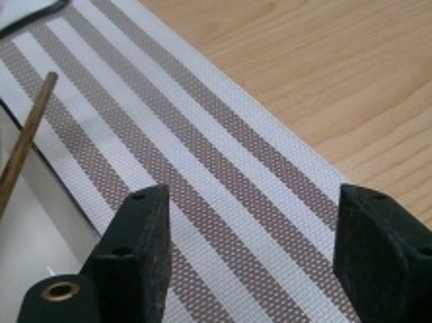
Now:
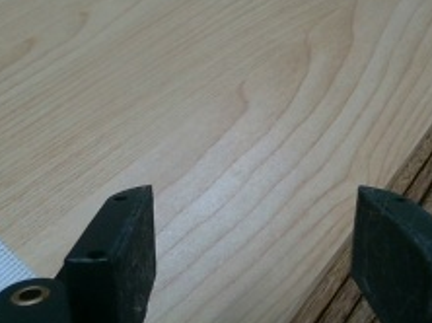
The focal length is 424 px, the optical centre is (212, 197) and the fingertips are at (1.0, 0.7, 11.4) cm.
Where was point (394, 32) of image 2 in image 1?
out of view
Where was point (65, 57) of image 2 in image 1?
[298, 18]
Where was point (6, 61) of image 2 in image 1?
[257, 14]
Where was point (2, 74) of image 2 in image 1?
[256, 22]
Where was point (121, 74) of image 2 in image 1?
[342, 35]
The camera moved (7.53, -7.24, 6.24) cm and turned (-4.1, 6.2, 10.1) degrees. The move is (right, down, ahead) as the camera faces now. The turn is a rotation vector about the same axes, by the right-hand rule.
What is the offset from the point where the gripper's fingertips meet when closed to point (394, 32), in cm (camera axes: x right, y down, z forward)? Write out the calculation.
Match in image 1: out of view, so can't triangulate
Depth: about 22.8 cm
Right of the camera: about 9.9 cm
Down from the camera: about -9.0 cm
From the fingertips = (right, down, depth) - fingertips = (9.9, -9.0, 22.8) - (1.0, 0.7, 11.4) = (8.9, -9.7, 11.4) cm
If I closed now, would that point be between the fingertips? no
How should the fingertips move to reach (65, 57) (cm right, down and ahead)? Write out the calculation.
Match in image 1: (298, 18)
Lens distortion: small
Without the rotation = (298, 18) rotated by (4.1, -6.2, -10.1) degrees = (217, -25)
Parallax in x = 217 - 65 = 152 px
Pixels from centre = 217 - 212 = 5 px
Depth = (focal length * move right - pixels from centre * move ahead) / parallax = (424 * 7.53 - 5 * 6.24) / 152 = (3192.72 - 31.2) / 152 = 3161.52 / 152 = 20.8 cm
Right of the camera = (x - centre x) * depth / focal length = (65 - 212) * 20.8 / 424 = -7.2 cm
Down from the camera = (y - centre y) * depth / focal length = (57 - 197) * 20.8 / 424 = -6.9 cm
From the fingertips = (right, down, depth) - fingertips = (-7.2, -6.9, 20.8) - (1.0, 0.7, 11.4) = (-8.2, -7.6, 9.4) cm
If I closed now, would that point be between the fingertips? no
